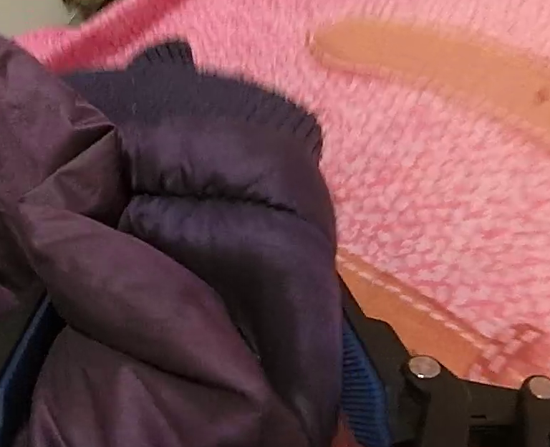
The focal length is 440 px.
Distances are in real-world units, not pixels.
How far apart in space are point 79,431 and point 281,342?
0.043 m

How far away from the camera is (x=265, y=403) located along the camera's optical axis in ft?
0.249

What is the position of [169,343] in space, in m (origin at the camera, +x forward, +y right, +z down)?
(0.078, -0.019, 0.023)

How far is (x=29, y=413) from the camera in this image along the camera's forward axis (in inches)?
2.88

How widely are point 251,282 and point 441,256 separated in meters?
0.074

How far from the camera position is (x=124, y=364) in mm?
80

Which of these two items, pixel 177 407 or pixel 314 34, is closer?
pixel 177 407

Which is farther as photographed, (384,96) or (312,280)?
(384,96)

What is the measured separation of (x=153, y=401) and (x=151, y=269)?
0.088 feet

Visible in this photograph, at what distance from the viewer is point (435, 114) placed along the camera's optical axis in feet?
0.515

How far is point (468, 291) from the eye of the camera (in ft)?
0.417

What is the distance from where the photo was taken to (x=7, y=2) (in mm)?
1069

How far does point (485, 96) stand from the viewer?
152mm

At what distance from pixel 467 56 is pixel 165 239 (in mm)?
145

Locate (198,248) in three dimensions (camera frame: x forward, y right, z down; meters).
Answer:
(0.095, -0.017, 0.006)

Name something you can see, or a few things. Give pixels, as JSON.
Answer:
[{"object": "dark knit cuff", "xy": [219, 92]}]

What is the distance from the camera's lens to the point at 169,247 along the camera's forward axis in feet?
0.318

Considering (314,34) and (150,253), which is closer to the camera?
(150,253)
